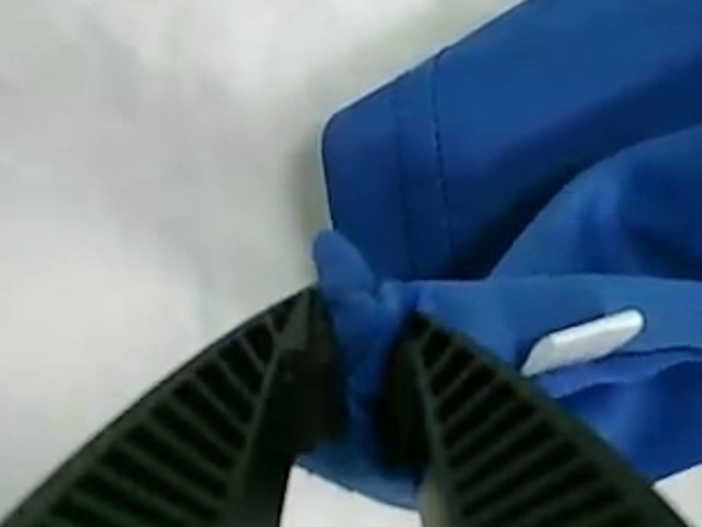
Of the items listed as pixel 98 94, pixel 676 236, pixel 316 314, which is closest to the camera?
pixel 316 314

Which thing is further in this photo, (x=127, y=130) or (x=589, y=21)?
(x=127, y=130)

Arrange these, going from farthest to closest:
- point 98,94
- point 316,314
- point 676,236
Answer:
point 98,94, point 676,236, point 316,314

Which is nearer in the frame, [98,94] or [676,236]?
[676,236]

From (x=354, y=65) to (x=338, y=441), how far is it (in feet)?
0.24

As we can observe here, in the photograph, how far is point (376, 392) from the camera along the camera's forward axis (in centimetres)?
13.5

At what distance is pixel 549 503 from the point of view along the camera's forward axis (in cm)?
9.4

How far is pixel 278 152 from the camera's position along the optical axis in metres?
0.18

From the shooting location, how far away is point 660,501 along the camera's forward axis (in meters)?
0.09

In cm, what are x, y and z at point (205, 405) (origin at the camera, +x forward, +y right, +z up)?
(11.1, -1.6, -1.5)

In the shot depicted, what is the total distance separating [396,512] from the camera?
20.1 centimetres

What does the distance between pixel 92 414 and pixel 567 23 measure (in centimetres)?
11.8

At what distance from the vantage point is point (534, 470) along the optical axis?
0.10m

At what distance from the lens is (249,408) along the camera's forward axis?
0.11 metres

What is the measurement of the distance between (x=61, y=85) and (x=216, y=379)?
0.09m

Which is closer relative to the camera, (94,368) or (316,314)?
(316,314)

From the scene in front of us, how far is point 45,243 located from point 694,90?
122 millimetres

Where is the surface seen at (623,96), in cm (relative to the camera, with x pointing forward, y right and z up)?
(16.2, 4.5, 2.7)

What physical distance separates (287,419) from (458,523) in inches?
1.29

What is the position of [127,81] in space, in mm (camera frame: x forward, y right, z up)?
(184, -41, 33)

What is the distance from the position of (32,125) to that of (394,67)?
69mm

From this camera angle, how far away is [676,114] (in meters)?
0.16

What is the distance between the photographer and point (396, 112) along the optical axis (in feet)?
0.55
